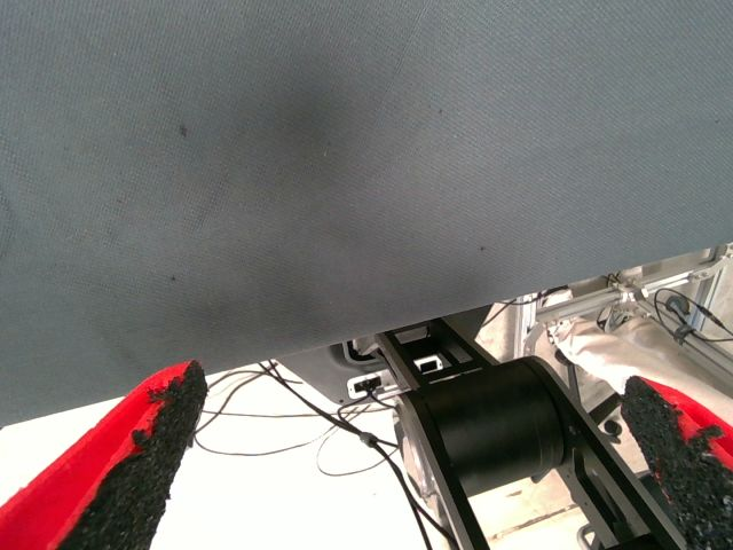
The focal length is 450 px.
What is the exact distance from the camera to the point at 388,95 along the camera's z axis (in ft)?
0.421

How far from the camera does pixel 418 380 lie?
54.3cm

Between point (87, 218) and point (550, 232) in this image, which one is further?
point (550, 232)

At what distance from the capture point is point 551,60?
0.447 feet

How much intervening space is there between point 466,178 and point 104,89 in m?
0.106

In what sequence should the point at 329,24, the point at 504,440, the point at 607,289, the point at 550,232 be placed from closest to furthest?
the point at 329,24 < the point at 550,232 < the point at 504,440 < the point at 607,289

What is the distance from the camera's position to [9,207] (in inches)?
4.58

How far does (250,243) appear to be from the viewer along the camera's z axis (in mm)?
139

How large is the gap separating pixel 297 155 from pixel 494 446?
39.9 centimetres

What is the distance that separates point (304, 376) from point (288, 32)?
0.856 m

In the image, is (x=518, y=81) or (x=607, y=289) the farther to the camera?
(x=607, y=289)

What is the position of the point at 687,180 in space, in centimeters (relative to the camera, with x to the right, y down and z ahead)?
(12.5, -3.9, 17.5)

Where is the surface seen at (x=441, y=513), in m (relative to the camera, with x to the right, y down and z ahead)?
(0.063, 0.218, 0.411)

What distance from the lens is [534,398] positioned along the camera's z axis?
1.510ft

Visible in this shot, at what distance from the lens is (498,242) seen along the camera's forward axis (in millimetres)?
165

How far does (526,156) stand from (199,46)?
10.5 cm

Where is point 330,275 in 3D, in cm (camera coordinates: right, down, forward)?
(-1.5, -0.1, 15.3)

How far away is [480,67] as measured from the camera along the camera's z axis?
0.432 ft

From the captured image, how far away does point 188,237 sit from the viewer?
133 millimetres

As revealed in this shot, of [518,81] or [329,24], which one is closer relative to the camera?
[329,24]

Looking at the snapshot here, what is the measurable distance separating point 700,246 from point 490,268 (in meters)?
0.105

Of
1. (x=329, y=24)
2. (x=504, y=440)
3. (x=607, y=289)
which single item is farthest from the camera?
(x=607, y=289)

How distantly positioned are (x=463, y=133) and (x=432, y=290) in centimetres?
5.8
